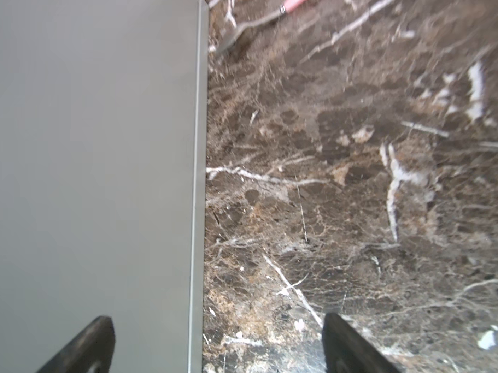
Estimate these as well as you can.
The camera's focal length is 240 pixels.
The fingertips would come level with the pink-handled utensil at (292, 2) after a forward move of 25 centimeters.
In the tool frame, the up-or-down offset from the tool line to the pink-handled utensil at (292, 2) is 14 centimeters up.
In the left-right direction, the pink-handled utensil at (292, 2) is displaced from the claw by 8 centimeters right.
